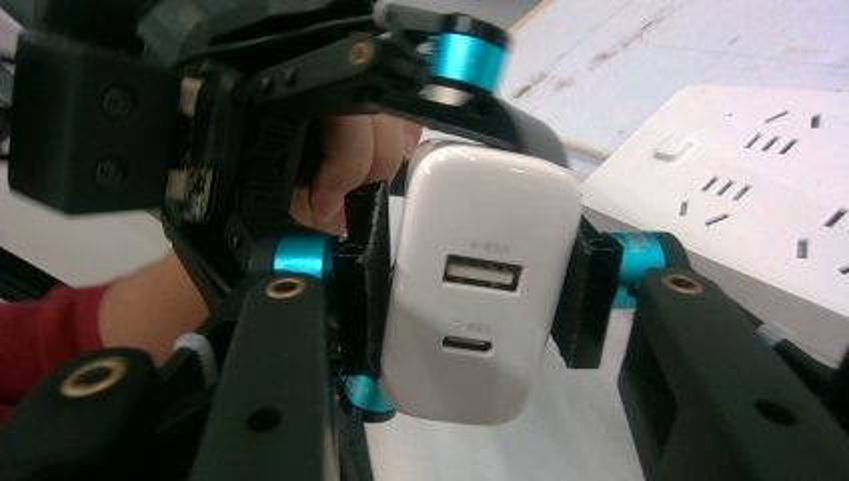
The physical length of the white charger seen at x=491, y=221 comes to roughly 60 mm.
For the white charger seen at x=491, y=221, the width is 34 mm.
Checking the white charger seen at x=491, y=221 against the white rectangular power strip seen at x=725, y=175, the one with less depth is the white charger.
